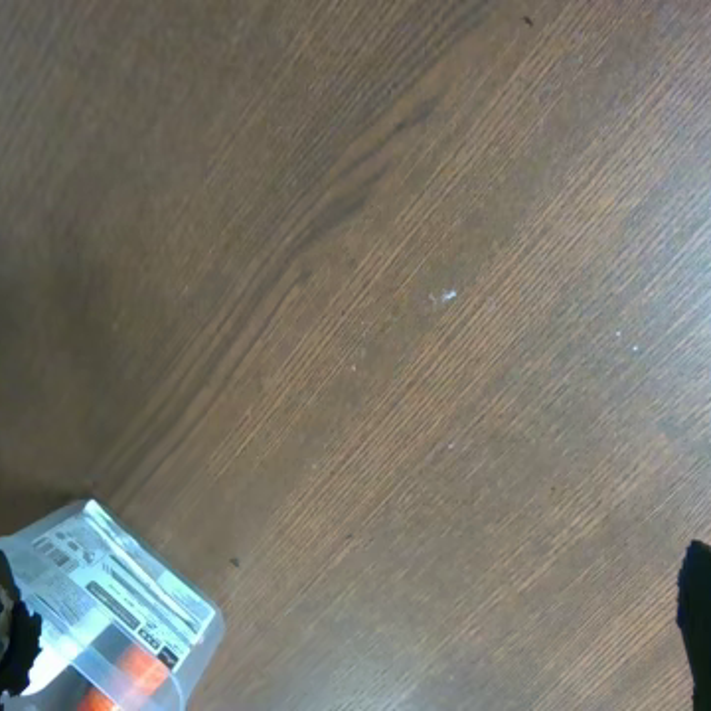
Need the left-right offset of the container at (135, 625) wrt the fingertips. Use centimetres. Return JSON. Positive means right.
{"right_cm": -8.9}
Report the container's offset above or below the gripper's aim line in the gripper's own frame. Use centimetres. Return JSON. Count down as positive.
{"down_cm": 16.7}
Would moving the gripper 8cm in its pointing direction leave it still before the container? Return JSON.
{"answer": true}
